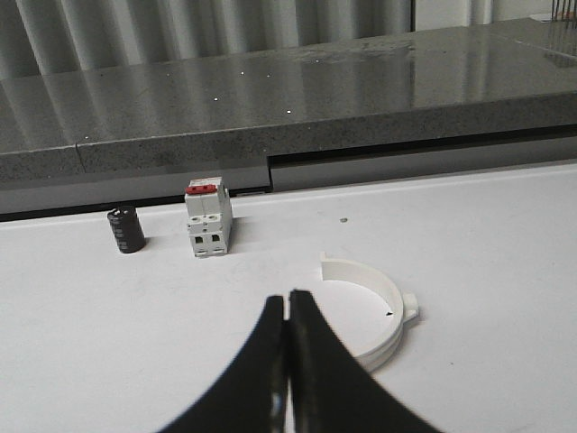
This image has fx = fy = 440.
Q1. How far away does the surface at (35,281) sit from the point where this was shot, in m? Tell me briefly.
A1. Measured from the camera, the surface at (35,281) is 0.47 m away.

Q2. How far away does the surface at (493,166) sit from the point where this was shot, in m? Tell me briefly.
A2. Measured from the camera, the surface at (493,166) is 0.58 m away.

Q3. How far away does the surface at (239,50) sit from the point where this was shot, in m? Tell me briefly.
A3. Measured from the camera, the surface at (239,50) is 1.07 m away.

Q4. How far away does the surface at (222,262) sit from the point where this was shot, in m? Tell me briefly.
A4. Measured from the camera, the surface at (222,262) is 0.46 m away.

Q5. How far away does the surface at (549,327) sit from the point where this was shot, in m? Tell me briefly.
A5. Measured from the camera, the surface at (549,327) is 0.34 m away.

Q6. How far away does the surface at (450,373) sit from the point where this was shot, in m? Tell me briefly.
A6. Measured from the camera, the surface at (450,373) is 0.31 m away.

